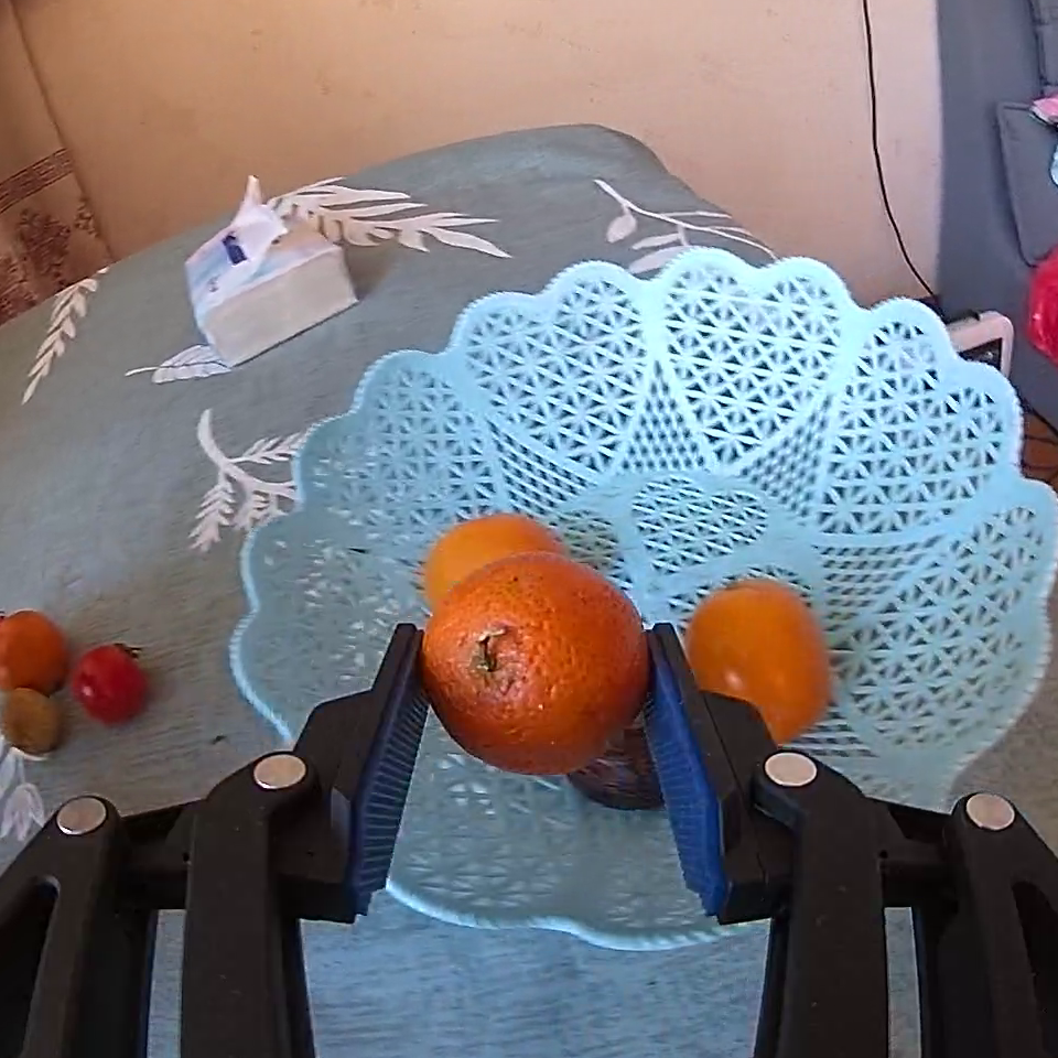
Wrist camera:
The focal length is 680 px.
Moving the fruit @ (532, 655) over to the light blue lattice basket @ (715, 421) requires a horizontal shift in the frame to the right.
Considering only the image's vertical axis, the way the fruit @ (532, 655) lies from the light blue lattice basket @ (715, 421) is down.
versus the light blue lattice basket @ (715, 421), the fruit @ (532, 655) in camera depth: closer
